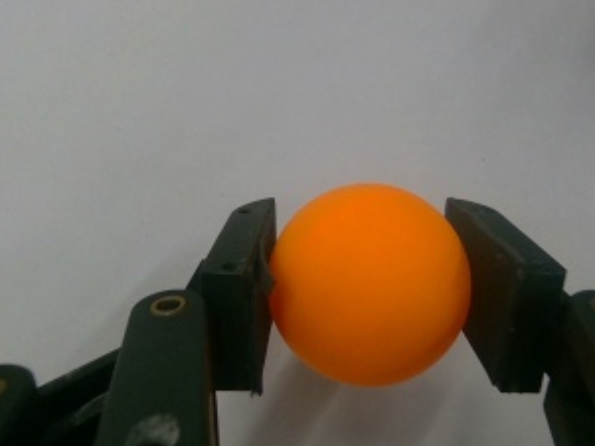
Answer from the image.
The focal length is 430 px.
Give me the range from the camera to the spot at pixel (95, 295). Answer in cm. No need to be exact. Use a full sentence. Measured from the camera, the spot at pixel (95, 295) is 13 cm away.
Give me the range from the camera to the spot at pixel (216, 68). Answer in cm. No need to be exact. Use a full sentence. Measured from the camera, the spot at pixel (216, 68) is 18 cm away.
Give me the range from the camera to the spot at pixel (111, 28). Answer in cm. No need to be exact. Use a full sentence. Measured from the camera, the spot at pixel (111, 28) is 19 cm away.
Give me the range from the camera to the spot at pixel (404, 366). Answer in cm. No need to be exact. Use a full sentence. Measured from the camera, the spot at pixel (404, 366) is 8 cm away.
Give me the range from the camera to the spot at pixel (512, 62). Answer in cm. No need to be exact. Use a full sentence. Measured from the camera, the spot at pixel (512, 62) is 18 cm away.
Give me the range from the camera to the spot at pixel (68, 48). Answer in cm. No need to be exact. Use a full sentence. Measured from the camera, the spot at pixel (68, 48) is 19 cm away.
